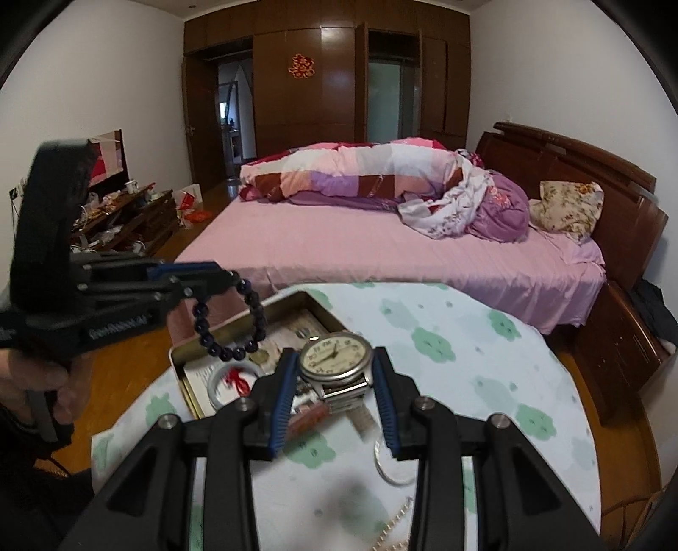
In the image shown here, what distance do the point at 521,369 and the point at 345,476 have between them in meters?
0.267

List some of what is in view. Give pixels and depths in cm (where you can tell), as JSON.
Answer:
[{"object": "bead bracelet", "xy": [231, 322]}, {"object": "watch", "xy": [335, 360], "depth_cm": 11.3}]

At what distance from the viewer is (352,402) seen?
10.8 centimetres

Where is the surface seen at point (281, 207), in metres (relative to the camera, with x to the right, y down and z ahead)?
(-0.226, -0.379, 1.148)

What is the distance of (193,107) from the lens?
2372 mm

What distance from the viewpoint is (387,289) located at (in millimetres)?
420

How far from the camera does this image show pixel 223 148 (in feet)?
11.183

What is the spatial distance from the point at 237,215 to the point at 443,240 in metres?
0.893

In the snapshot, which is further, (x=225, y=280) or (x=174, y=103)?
(x=174, y=103)

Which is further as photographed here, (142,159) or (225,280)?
(142,159)

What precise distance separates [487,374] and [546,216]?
1.253 metres

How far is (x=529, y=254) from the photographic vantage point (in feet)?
2.765

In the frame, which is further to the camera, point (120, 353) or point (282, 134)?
point (282, 134)

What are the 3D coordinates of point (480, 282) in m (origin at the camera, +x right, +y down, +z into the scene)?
(0.487, -0.023, 0.746)

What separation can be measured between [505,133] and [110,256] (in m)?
2.691

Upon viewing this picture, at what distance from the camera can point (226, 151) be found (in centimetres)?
350.9

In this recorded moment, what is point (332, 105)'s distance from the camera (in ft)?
8.045

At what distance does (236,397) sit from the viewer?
26.5cm
